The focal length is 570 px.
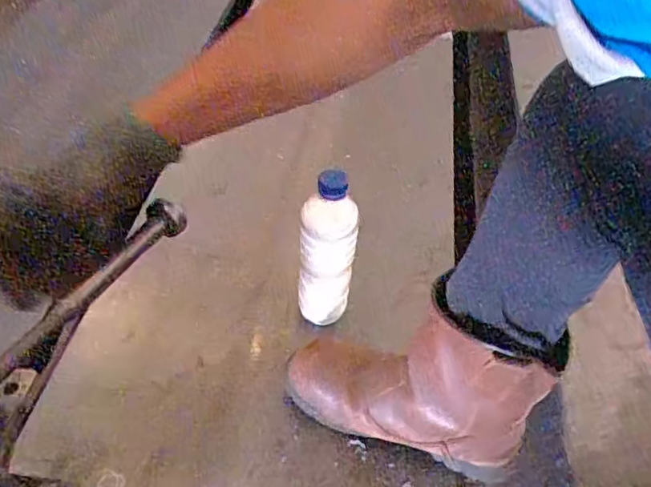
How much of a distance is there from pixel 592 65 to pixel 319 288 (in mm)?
435

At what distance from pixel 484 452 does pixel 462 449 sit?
0.072 ft

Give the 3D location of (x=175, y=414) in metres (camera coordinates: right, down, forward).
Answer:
(-0.164, 0.187, 0.620)

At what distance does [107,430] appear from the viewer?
1.944ft

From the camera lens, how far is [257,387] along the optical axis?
644 mm

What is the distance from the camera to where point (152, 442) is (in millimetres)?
603

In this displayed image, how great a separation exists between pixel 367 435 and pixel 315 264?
0.195 m

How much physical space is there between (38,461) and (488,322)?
0.451 meters

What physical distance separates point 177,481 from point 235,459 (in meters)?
0.062

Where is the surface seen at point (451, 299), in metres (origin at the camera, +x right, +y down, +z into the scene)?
(0.104, 0.046, 0.469)

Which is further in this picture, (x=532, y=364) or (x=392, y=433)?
(x=392, y=433)

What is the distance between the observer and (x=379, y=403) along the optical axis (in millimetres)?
574

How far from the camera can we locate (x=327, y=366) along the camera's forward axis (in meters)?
0.621

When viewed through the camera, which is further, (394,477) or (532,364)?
(394,477)

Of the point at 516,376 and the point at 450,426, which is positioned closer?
the point at 516,376

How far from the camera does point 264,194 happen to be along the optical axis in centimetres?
62.6

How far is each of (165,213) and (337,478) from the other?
0.350 metres

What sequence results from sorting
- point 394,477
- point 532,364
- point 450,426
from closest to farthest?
point 532,364 → point 450,426 → point 394,477

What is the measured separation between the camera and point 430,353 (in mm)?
525

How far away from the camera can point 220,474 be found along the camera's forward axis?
0.599 meters

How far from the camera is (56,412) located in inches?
22.97

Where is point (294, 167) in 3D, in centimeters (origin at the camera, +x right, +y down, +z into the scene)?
(-3.2, -8.0, 59.7)

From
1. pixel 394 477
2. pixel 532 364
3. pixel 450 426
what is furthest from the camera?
pixel 394 477
